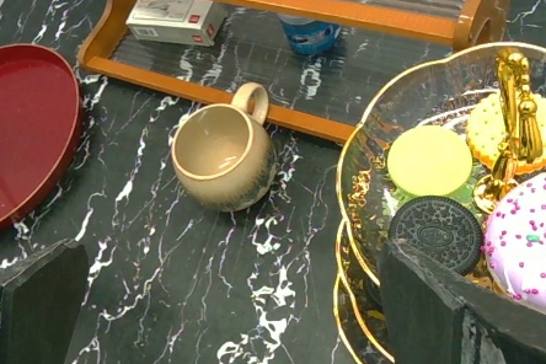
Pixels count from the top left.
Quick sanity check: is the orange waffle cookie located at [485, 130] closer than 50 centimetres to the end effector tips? yes
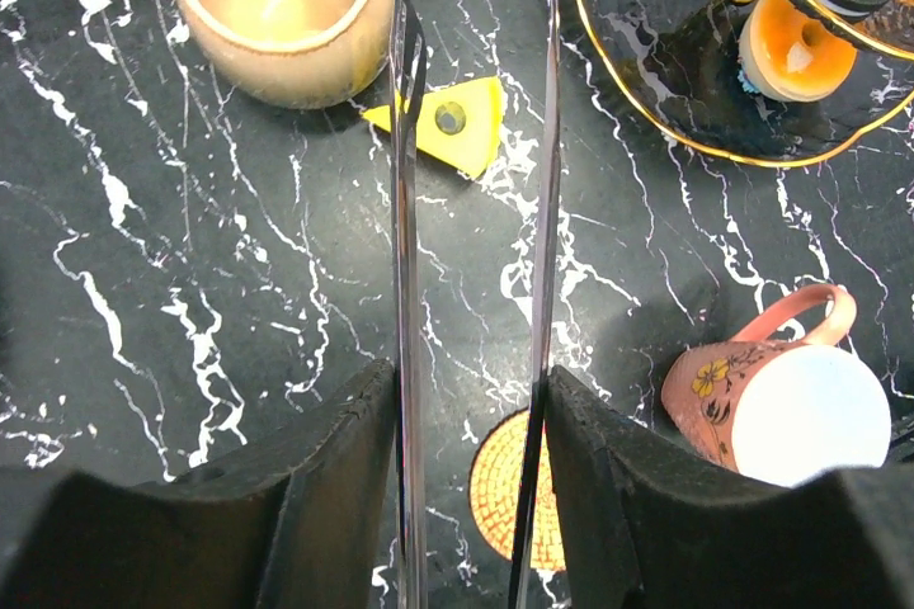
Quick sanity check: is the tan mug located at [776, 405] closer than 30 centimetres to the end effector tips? yes
